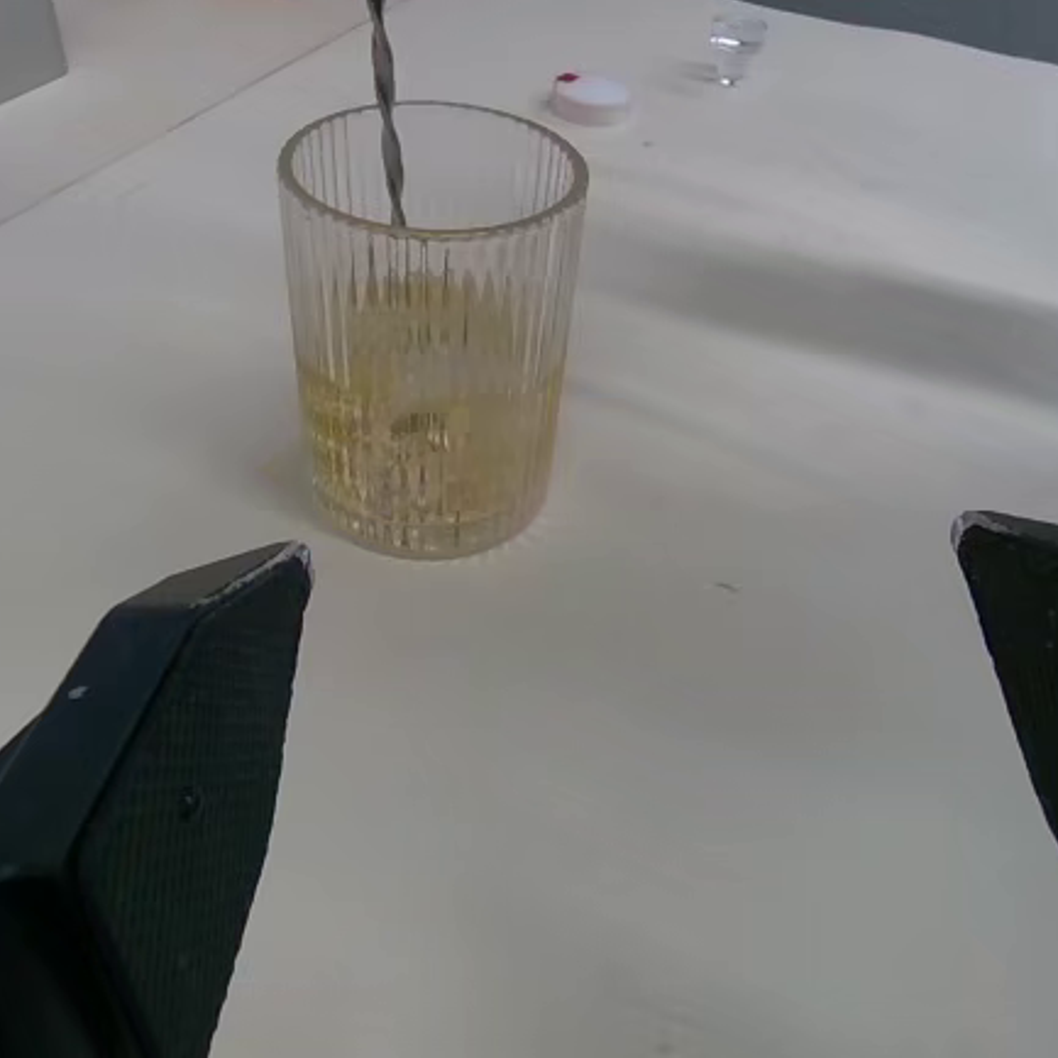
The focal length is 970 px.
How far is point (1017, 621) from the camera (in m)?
0.091
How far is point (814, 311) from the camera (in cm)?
35.8
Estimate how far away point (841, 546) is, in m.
0.268
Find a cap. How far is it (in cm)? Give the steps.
Position in the image: (587, 96)
Edges: (551, 95), (626, 106)
Size in the image = sqrt((626 - 551)**2 + (106 - 95)**2) = 76 px
Real size ~ 3.6 cm
Depth = focal length * real size / size in the image = 970 * 3.6 / 76 = 45.9 cm
